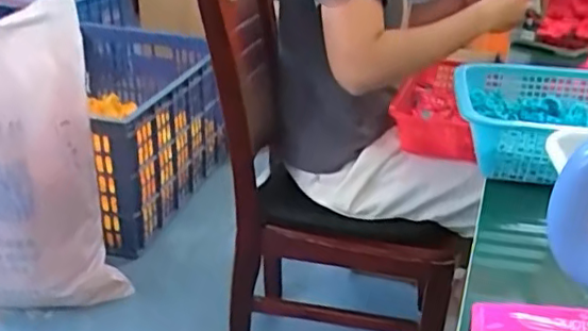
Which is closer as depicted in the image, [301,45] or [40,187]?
[301,45]

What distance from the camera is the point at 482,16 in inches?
49.86

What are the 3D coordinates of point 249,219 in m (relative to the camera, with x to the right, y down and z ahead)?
(-0.090, 0.111, 1.353)

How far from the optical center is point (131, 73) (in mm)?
2774

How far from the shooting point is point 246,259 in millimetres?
1414

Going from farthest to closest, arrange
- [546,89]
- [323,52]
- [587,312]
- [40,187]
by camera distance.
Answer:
[40,187]
[323,52]
[546,89]
[587,312]

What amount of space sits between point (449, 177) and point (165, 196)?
1208 mm

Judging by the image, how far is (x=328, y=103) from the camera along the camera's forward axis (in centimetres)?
120.8

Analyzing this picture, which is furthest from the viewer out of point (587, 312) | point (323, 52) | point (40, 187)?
point (40, 187)

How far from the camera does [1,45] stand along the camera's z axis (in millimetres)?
1538

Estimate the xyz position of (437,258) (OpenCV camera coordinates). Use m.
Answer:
(0.277, 0.178, 1.253)

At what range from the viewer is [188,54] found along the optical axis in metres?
2.644

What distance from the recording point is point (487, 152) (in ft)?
2.699

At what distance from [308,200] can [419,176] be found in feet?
0.713

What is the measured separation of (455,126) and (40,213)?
1.012 metres

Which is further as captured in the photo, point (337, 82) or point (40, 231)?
point (40, 231)

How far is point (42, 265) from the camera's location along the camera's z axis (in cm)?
163.9

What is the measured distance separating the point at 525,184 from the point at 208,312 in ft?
4.732

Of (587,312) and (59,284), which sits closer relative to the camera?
(587,312)

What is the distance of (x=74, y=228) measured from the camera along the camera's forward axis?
1.668 meters

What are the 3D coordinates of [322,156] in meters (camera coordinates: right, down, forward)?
(0.059, -0.016, 1.345)

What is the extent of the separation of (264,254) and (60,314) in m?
0.716

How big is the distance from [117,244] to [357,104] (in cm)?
108.5
